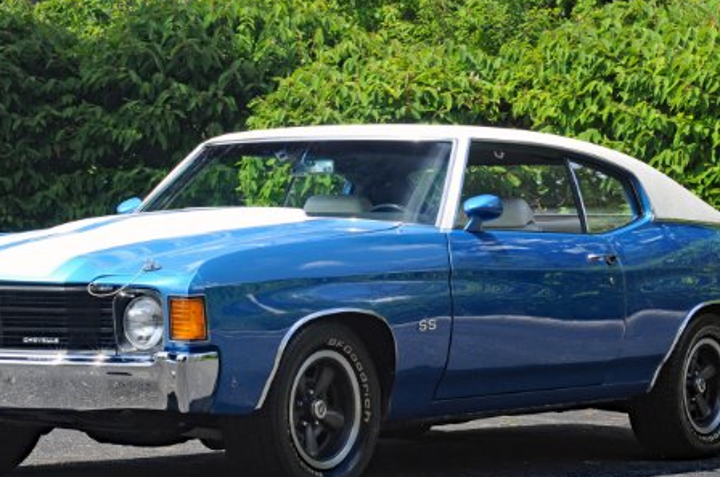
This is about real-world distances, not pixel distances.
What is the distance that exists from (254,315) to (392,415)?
3.38 ft

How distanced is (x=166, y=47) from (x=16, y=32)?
156 cm

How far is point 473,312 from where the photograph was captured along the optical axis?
8556 millimetres

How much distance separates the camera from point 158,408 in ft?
24.4

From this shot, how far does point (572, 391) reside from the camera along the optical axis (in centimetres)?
921

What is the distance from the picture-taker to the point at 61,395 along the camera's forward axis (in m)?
7.54

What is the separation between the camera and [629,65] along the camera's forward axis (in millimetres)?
14129

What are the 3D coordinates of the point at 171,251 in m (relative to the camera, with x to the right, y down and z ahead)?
(-0.75, 0.05, 7.72)

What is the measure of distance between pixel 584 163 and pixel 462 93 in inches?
193

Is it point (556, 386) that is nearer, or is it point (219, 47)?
point (556, 386)

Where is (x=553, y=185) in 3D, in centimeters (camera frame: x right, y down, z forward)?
(96, -26, 964)

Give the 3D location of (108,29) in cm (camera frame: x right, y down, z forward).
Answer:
(-219, -182, 1683)

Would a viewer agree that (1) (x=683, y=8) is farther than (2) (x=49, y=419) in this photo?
Yes

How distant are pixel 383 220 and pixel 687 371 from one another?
7.07 feet

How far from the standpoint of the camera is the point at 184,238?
7.95 metres

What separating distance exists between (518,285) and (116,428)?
204 cm

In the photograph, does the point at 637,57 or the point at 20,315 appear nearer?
the point at 20,315

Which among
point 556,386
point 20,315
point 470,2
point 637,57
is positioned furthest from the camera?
point 470,2

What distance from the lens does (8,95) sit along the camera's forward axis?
54.4 ft

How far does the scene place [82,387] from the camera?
24.6 feet

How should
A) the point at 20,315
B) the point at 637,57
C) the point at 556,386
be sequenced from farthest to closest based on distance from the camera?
the point at 637,57 → the point at 556,386 → the point at 20,315

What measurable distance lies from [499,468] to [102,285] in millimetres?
2595

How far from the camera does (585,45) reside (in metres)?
14.3
